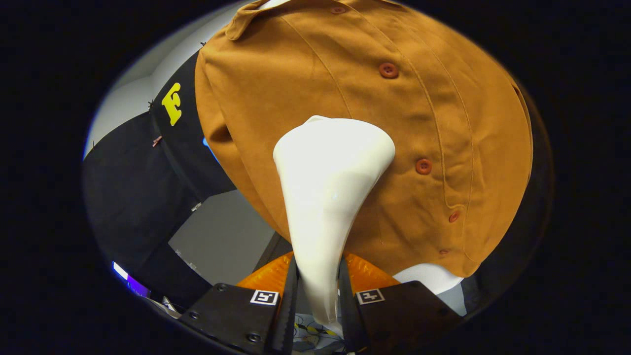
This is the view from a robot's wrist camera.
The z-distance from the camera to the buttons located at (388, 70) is 9.4 cm.
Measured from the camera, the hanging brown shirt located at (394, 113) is 11.6 cm away.
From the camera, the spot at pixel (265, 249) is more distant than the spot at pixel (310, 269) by 11.3 cm.
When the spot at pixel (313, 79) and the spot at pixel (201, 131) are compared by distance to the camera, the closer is the spot at pixel (313, 79).
